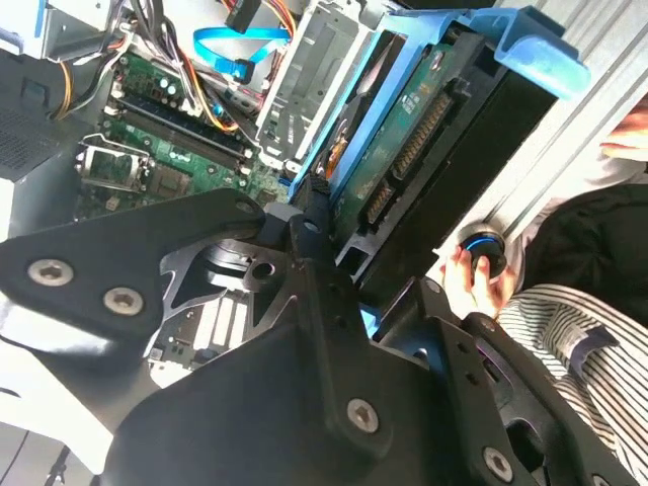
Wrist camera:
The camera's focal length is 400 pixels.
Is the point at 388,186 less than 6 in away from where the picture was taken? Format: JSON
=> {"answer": true}
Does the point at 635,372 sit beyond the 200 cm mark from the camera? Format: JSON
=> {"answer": false}
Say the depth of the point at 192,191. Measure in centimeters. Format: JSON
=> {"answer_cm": 48.0}
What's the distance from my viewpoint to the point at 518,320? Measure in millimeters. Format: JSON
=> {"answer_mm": 925}
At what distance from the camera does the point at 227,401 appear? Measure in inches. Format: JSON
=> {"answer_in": 2.5}
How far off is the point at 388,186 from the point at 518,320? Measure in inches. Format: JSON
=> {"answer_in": 36.8}
